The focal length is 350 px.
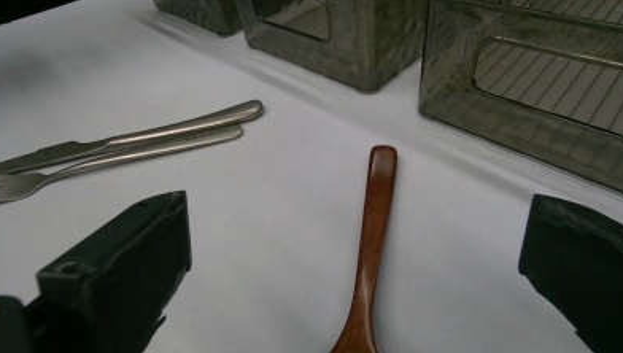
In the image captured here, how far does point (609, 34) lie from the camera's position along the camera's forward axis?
132 mm

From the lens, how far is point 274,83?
0.274m

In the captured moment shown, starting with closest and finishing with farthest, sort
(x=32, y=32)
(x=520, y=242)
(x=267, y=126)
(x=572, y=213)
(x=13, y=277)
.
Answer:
(x=572, y=213) → (x=520, y=242) → (x=13, y=277) → (x=267, y=126) → (x=32, y=32)

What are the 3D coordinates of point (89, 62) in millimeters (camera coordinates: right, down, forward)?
(-221, -114, 347)

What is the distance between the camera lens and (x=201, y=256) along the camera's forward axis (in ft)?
0.568

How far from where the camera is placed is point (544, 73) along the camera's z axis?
0.236m

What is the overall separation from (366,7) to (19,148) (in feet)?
0.880

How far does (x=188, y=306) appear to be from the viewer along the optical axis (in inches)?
6.14

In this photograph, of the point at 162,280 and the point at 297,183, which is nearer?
the point at 162,280

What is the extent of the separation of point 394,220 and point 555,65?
0.592 feet

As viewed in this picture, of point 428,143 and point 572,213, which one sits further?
point 428,143

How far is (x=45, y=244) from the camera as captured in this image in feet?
0.632

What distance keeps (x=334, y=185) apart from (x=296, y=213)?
27 mm

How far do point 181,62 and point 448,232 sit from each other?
27.7 cm

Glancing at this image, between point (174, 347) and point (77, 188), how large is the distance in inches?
5.34

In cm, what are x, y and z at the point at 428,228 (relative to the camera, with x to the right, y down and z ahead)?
(5.7, 2.5, 16.6)

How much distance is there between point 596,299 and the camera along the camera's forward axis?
0.065m

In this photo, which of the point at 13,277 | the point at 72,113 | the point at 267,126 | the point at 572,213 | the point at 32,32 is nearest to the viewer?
the point at 572,213

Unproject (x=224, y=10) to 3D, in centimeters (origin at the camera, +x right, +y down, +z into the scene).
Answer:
(-8.2, -15.7, 32.8)

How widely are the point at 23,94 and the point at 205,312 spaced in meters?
0.305

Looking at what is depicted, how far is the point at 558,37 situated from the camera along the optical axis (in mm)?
145

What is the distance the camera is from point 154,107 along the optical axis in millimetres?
275
